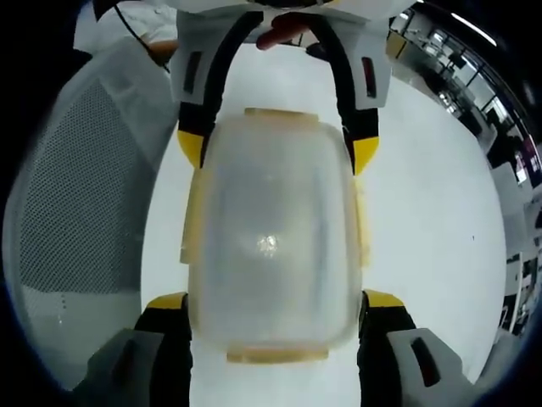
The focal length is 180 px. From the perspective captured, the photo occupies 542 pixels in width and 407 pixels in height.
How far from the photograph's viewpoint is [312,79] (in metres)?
0.28

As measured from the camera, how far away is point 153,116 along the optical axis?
0.658ft

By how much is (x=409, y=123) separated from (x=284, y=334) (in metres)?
0.42

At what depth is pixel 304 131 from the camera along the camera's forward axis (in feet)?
0.48

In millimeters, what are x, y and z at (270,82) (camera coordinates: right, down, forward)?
(-2, -208, 259)

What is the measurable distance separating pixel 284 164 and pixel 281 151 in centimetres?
1.3

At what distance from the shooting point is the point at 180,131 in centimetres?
11.5

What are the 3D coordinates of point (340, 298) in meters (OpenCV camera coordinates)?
(0.050, 0.069, 0.110)

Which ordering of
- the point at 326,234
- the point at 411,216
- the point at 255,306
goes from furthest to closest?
the point at 411,216
the point at 326,234
the point at 255,306

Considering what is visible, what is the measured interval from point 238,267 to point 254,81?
0.29 meters

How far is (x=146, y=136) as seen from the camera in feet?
0.65

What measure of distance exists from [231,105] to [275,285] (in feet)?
0.79

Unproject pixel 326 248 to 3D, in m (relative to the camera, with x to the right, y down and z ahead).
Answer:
(0.041, 0.033, 0.125)

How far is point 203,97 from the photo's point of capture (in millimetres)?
92

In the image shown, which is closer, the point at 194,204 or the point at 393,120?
the point at 194,204

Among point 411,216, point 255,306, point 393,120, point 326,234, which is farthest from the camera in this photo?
point 393,120

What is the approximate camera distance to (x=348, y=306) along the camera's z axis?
4.20 inches

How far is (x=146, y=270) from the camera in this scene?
0.15 meters

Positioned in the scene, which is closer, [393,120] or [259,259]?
[259,259]

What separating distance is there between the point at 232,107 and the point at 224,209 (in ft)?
0.58

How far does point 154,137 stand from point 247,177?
0.18 meters

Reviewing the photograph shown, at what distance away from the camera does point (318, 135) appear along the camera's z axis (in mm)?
147

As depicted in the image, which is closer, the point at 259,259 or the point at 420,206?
the point at 259,259
